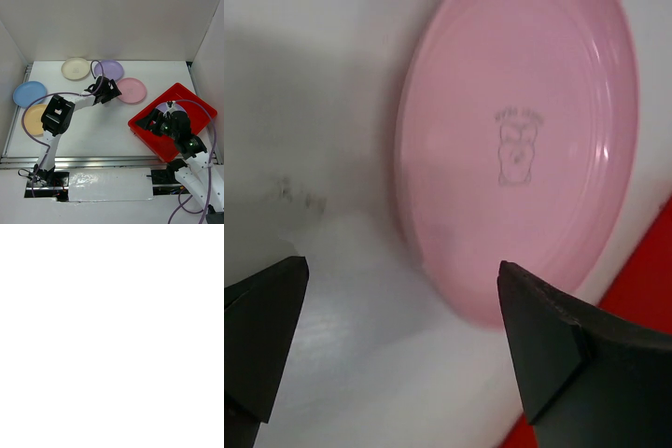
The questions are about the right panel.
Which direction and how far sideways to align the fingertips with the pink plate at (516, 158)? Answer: 6.8cm to the right
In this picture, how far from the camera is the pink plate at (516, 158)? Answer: 22.2cm
